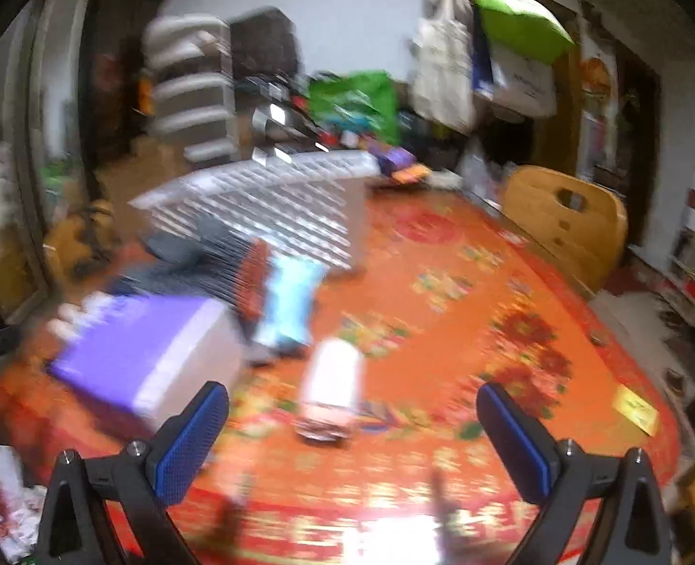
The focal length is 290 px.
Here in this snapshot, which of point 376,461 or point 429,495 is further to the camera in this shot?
point 376,461

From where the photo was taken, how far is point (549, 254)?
0.38 m

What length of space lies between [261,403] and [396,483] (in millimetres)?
111

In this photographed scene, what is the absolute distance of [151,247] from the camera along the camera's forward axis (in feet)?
0.86

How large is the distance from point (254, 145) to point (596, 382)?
0.69m

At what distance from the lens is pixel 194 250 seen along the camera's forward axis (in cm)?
22.8

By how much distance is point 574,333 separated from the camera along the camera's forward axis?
22.6 centimetres

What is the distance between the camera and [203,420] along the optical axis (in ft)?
0.27

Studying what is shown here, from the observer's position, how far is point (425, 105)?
81.7 cm

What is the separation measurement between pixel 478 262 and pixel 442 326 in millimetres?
153

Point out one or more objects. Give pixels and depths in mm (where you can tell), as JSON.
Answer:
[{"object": "rolled pink-white cloth", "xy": [332, 381], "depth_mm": 178}, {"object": "white perforated basket", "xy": [280, 199], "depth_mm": 281}, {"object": "purple tissue pack", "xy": [146, 347], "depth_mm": 140}, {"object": "yellow tag", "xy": [638, 409]}, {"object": "light blue pack", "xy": [289, 304], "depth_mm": 241}]

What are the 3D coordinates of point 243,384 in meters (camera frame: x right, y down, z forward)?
(-0.083, 0.080, 0.212)

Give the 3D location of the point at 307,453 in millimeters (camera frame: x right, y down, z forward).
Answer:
(-26, 107, 161)

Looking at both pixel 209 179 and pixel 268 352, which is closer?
pixel 268 352

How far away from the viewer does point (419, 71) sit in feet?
2.49

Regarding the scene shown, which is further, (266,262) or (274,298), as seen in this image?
(274,298)

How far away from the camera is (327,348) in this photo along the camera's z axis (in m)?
0.20

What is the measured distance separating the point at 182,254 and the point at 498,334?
0.30 m
